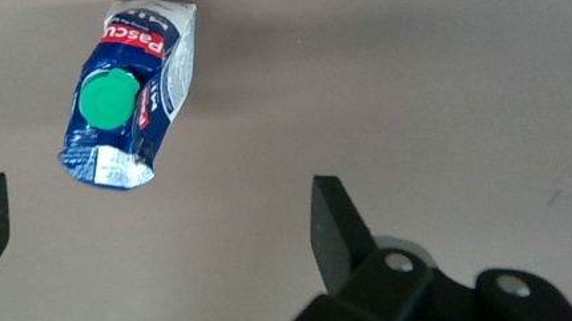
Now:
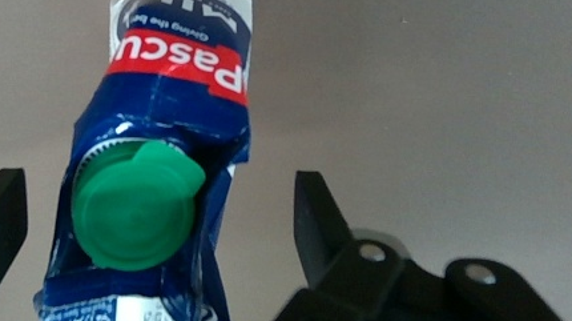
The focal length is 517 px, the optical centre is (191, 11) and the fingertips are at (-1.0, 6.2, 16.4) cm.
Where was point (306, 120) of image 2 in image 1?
[231, 107]
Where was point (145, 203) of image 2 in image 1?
[112, 97]
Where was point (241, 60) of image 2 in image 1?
[164, 41]
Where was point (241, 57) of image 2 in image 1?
[164, 40]
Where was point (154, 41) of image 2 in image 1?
[122, 29]
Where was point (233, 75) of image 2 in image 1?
[157, 45]
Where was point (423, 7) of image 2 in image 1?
[314, 32]
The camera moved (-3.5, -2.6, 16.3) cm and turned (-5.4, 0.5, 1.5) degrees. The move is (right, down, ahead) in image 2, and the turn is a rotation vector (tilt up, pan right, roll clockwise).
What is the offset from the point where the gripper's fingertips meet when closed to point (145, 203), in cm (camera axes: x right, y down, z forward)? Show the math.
Same point in image 1: (112, 97)
Lens distortion: small
Without the rotation = (112, 97) rotated by (5.4, -0.5, -1.5) degrees = (110, 50)
Shift in y = 50 − 203 = -153 px
Pixels from centre = 50 − 11 = 39 px
Depth = (focal length × move down − pixels from centre × move ahead) ÷ shift = (517 × (-2.6) − 39 × 16.3) ÷ (-153) = (-1344.2 − 635.7) ÷ (-153) = -1979.9 ÷ (-153) = 12.9 cm
Right of the camera = (x − centre x) × depth ÷ focal length = (145 − 191) × 12.9 ÷ 517 = -1.1 cm
Down from the camera = (y − centre y) × depth ÷ focal length = (203 − 11) × 12.9 ÷ 517 = 4.8 cm
Offset = (right, down, depth) − fingertips = (-1.1, 4.8, 12.9) − (-1.0, 6.2, 16.4) = (-0.1, -1.4, -3.5) cm
Would closing now pinch that exact spot? maybe
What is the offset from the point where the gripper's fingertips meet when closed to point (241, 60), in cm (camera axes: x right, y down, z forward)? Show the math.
Same point in image 1: (164, 41)
Lens distortion: small
Without the rotation = (164, 41) rotated by (5.4, -0.5, -1.5) degrees = (160, -7)
Shift in x = 160 − 241 = -81 px
Pixels from centre = 160 − 191 = -31 px
Depth = (focal length × move right − pixels from centre × move ahead) ÷ shift = (517 × (-3.5) − (-31) × 16.3) ÷ (-81) = (-1809.5 − (-505.3)) ÷ (-81) = -1304.2 ÷ (-81) = 16.1 cm
Right of the camera = (x − centre x) × depth ÷ focal length = (241 − 191) × 16.1 ÷ 517 = 1.6 cm
Down from the camera = (y − centre y) × depth ÷ focal length = (60 − 11) × 16.1 ÷ 517 = 1.5 cm
Offset = (right, down, depth) − fingertips = (1.6, 1.5, 16.1) − (-1.0, 6.2, 16.4) = (2.6, -4.7, -0.3) cm
Would closing now pinch that exact spot? no
